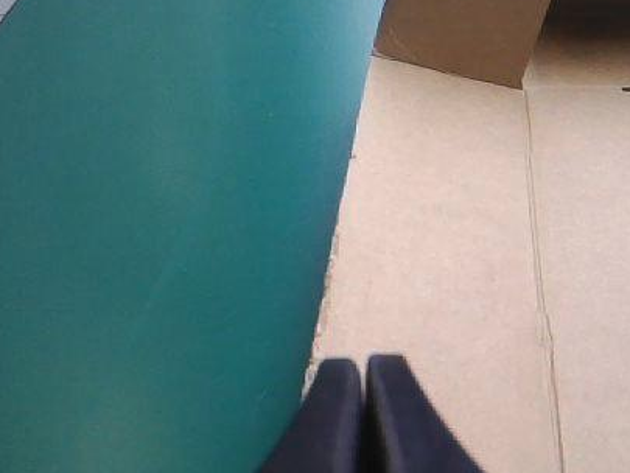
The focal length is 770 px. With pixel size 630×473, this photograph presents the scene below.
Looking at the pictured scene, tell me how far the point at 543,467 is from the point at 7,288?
0.273 m

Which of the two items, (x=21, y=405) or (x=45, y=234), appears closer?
(x=21, y=405)

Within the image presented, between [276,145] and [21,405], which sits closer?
[21,405]

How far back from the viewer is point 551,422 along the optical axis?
30.9cm

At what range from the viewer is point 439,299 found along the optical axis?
0.359 metres

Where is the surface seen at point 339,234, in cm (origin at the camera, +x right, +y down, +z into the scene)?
(1.2, -0.1, 36.9)

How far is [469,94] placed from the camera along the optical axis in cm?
48.4

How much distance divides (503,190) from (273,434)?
18.7 centimetres

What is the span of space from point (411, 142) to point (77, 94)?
244 mm

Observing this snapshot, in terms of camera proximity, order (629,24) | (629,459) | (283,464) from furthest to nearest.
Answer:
(629,24), (629,459), (283,464)

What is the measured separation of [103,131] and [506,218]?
0.263m

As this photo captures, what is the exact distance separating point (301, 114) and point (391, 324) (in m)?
0.197

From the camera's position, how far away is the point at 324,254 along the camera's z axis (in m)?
0.395

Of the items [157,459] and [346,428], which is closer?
[346,428]

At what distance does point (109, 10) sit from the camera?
632 millimetres

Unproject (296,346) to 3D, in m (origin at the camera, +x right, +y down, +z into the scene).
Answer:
(-0.008, 0.050, 0.353)

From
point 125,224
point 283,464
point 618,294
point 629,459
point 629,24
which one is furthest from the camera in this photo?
point 629,24

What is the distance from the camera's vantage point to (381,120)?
44.3cm

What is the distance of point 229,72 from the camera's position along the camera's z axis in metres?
0.540

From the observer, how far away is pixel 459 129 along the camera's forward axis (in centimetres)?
46.1

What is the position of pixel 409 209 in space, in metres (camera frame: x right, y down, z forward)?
(0.050, -0.014, 0.402)

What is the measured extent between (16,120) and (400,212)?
0.278m

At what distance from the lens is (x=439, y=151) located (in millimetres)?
444
